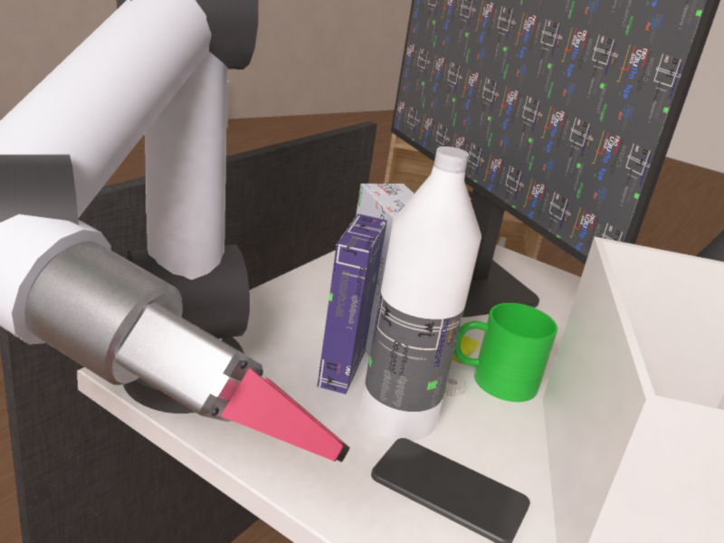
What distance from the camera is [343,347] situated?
786 millimetres

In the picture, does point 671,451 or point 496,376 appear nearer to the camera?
point 671,451

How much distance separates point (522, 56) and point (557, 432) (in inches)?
19.67

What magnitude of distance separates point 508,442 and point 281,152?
602mm

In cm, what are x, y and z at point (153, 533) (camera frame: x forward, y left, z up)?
(123.7, 36.9, -46.3)

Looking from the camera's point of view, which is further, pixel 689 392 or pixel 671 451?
pixel 689 392

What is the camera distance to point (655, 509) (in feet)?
1.759

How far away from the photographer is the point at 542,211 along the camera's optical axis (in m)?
0.931

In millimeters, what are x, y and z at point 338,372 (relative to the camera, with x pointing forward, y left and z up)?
(802, 27, -116)

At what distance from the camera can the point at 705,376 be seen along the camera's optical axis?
2.634ft

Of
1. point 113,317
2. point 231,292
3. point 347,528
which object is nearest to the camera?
point 113,317

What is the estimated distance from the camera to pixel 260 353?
862 millimetres

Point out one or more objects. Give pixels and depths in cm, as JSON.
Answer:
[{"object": "phone", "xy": [452, 490], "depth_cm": 68.7}, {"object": "mug", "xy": [509, 353], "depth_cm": 81.9}, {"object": "monitor", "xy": [549, 113], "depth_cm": 90.3}, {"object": "bottle", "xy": [422, 303], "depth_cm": 67.8}]

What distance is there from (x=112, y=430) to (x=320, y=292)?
377 mm

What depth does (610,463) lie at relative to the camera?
0.547 meters

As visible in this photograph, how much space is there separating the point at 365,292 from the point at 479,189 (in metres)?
0.363

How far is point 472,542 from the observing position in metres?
0.644

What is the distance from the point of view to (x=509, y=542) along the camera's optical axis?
2.106 feet
